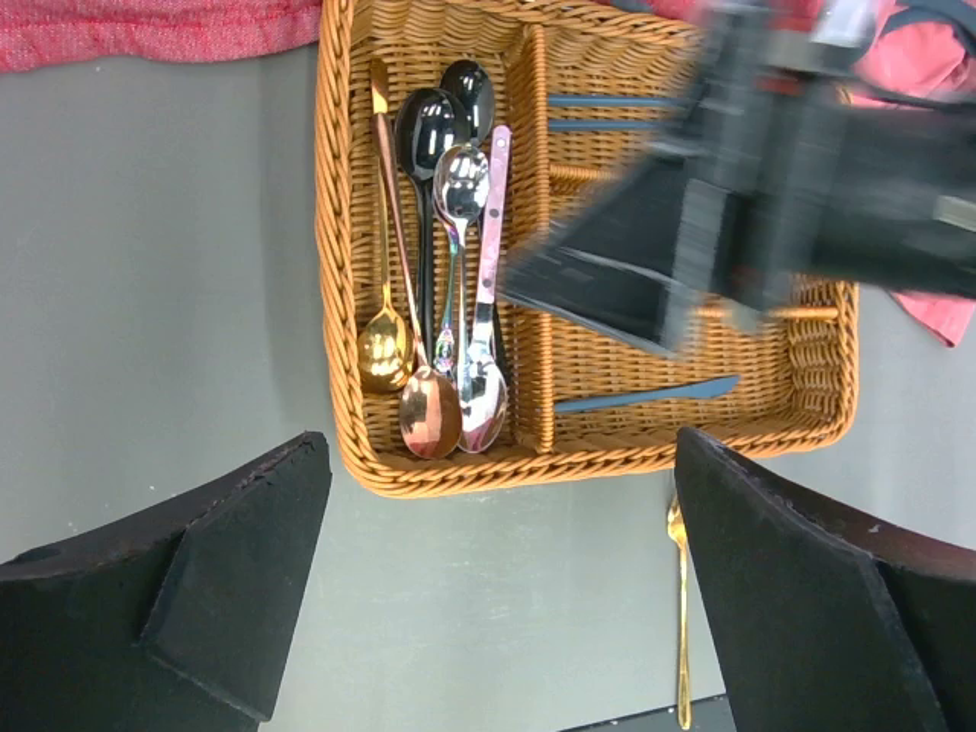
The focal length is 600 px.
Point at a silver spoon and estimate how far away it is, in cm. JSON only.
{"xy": [462, 182], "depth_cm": 36.4}
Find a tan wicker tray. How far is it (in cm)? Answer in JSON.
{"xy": [540, 46], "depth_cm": 35.2}
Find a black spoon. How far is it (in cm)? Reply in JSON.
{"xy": [432, 121], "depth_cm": 35.2}
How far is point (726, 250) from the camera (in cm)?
19.1
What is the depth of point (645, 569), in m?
0.466
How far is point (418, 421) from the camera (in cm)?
35.8
